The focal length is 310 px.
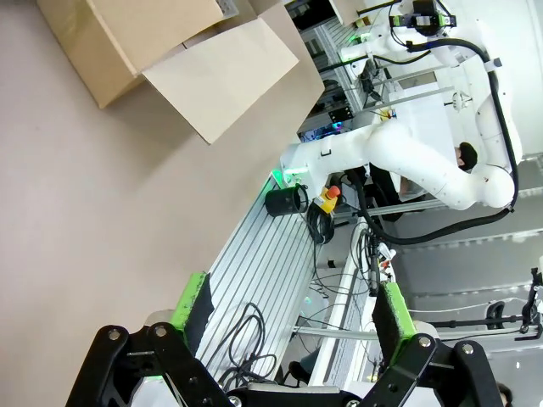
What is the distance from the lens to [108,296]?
34.8cm

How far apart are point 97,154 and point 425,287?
2332 mm

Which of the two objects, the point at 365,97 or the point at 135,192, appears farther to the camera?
the point at 365,97

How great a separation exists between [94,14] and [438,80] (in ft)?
9.049

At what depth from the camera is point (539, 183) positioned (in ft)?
7.055

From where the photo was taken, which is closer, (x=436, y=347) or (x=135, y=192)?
(x=436, y=347)

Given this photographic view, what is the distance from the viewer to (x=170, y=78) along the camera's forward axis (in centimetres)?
33.7

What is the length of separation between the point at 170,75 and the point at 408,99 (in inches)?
65.97

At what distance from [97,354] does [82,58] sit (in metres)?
0.393

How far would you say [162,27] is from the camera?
0.342m

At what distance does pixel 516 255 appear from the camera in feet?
5.949

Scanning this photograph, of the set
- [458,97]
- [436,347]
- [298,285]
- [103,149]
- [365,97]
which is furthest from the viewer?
[458,97]

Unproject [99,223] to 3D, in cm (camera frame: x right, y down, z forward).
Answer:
(-22.5, 2.0, 35.7)

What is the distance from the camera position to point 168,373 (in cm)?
7.4

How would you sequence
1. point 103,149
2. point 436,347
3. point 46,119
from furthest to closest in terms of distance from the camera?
1. point 103,149
2. point 46,119
3. point 436,347

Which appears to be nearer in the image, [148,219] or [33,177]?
[33,177]

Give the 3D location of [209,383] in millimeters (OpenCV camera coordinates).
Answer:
(-17, 46, 70)

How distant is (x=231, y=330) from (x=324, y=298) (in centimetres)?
46.1

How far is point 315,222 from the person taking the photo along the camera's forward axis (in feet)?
3.296

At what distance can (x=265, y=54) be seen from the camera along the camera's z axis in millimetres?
504

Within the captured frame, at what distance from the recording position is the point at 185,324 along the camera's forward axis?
0.331 feet

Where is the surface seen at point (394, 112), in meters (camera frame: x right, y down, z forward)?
(0.794, -0.623, 1.832)

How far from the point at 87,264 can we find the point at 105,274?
0.028m
